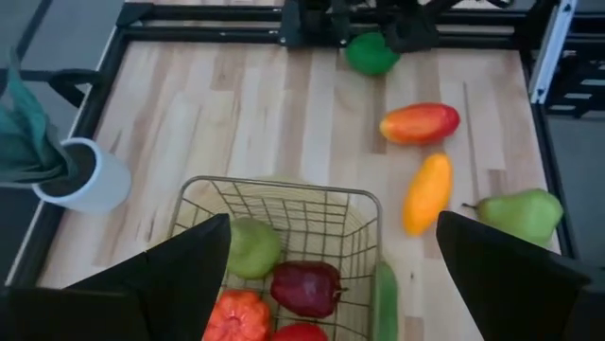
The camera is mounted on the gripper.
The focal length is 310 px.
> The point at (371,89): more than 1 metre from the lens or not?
Nope
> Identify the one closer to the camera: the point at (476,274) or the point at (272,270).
The point at (476,274)
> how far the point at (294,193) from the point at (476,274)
Around 0.386 metres
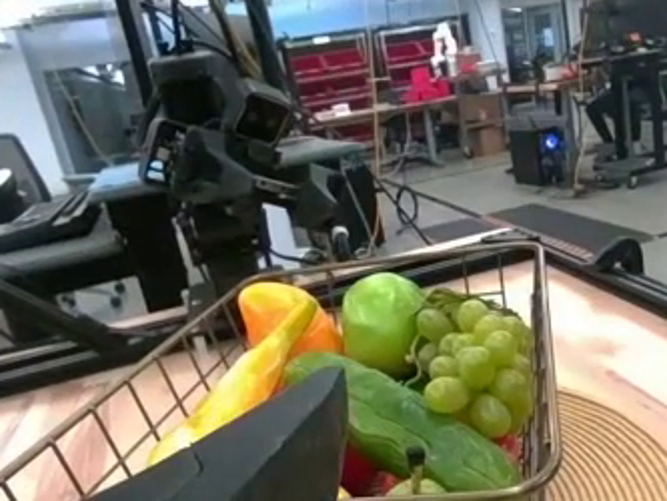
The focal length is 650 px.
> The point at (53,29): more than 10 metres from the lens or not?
Nope
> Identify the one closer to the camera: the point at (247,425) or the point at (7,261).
The point at (247,425)
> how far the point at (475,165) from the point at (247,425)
Around 6.178 metres
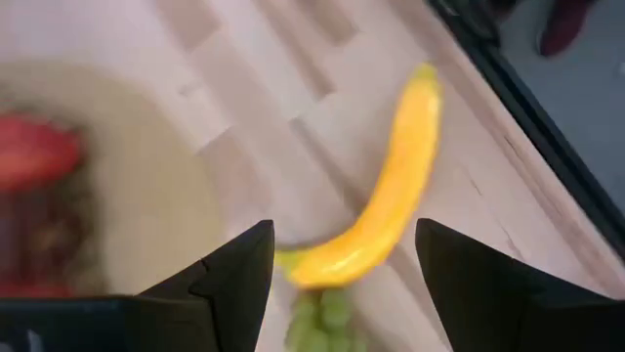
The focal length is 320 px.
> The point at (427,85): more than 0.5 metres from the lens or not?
Nope
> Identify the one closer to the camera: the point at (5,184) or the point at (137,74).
The point at (5,184)
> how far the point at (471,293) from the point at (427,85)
Around 0.175 metres
